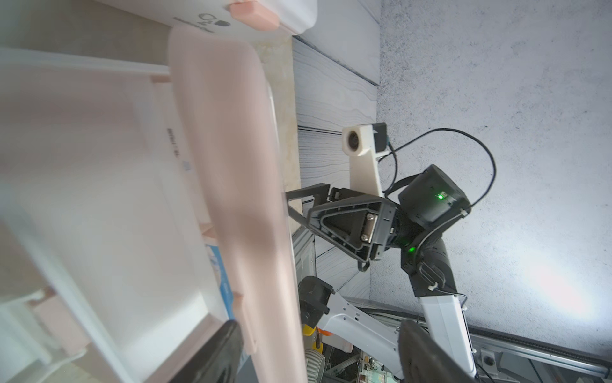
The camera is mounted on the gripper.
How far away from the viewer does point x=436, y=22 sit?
about 492 millimeters
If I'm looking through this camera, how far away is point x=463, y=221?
about 597 millimeters
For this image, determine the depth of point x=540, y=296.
about 571 millimeters
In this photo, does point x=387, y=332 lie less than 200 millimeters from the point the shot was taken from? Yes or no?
no
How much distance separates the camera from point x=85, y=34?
about 185 millimeters
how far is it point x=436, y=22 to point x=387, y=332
about 643 millimeters
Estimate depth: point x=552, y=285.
about 555 millimeters
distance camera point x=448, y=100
about 527 millimeters
